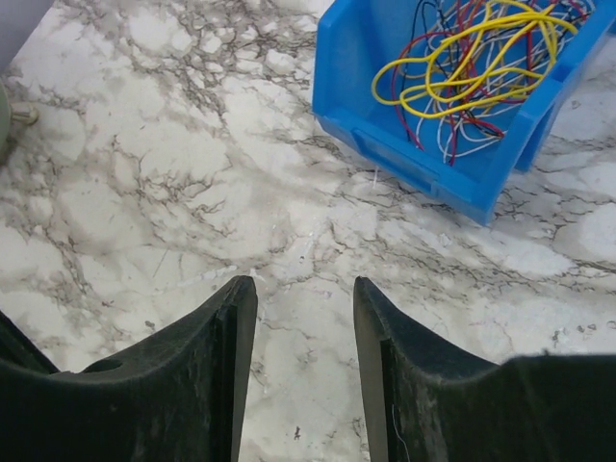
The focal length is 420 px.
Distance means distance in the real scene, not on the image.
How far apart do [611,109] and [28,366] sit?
56.0cm

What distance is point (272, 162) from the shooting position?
15.27 inches

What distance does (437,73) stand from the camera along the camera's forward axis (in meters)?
0.330

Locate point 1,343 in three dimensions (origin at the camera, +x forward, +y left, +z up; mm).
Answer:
(426, 312, -114)

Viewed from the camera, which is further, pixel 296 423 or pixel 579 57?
pixel 296 423

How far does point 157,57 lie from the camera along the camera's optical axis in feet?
1.570

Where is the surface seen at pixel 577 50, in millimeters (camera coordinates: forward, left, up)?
(213, -141, 94)

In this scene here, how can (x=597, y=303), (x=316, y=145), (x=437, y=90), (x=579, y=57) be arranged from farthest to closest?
(x=316, y=145) > (x=437, y=90) > (x=597, y=303) > (x=579, y=57)

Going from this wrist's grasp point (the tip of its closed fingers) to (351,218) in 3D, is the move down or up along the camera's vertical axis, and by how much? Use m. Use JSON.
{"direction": "up", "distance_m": 0.030}

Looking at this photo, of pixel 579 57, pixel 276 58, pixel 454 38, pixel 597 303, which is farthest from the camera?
pixel 276 58

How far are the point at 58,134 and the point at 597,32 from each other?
52.6 cm

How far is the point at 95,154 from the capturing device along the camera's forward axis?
0.464 m

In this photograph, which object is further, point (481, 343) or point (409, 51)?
point (409, 51)

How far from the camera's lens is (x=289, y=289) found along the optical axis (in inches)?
13.65

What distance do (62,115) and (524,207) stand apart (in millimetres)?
510

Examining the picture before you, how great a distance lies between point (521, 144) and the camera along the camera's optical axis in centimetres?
22.1

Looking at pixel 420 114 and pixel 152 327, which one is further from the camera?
pixel 152 327

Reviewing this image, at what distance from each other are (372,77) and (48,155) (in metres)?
0.388

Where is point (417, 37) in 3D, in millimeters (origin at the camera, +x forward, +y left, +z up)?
(347, -92, 162)

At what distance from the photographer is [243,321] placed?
0.119m

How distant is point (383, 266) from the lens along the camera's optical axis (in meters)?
0.327

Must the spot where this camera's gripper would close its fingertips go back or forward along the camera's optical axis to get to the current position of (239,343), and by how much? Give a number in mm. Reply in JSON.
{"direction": "back", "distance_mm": 37}

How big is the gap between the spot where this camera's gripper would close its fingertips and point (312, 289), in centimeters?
19.3

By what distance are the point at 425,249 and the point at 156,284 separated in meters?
0.245

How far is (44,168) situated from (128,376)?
516 mm

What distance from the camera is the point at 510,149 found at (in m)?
0.226

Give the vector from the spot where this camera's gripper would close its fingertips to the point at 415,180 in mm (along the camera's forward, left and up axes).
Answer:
(157, -81, 57)
